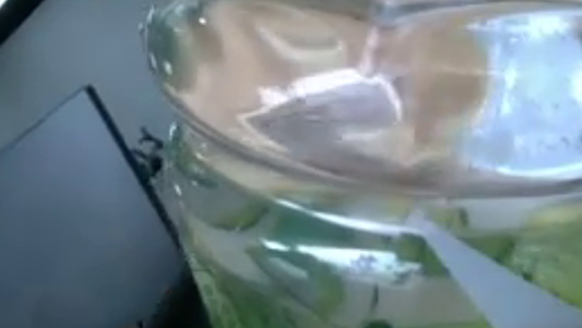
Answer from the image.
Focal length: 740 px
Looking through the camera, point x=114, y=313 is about 1.066m away.
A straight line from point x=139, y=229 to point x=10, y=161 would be 0.251m long.
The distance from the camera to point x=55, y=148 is 1.057m.
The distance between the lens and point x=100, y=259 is 1.054m.
